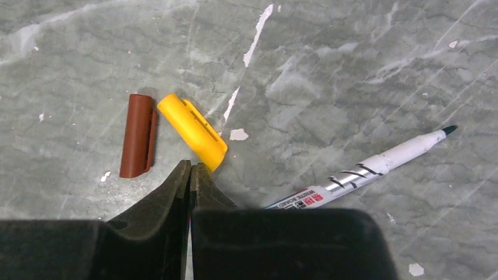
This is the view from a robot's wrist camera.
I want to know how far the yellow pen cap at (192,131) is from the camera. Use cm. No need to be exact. 15 centimeters from the camera.
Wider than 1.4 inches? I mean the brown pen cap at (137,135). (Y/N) N
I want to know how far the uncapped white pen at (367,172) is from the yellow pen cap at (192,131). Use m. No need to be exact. Approximately 0.08 meters.
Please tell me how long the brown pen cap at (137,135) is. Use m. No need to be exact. It's 0.04 meters long.
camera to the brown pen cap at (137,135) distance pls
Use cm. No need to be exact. 15 centimeters, roughly.
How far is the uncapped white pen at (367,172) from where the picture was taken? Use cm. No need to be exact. Approximately 14 centimeters.
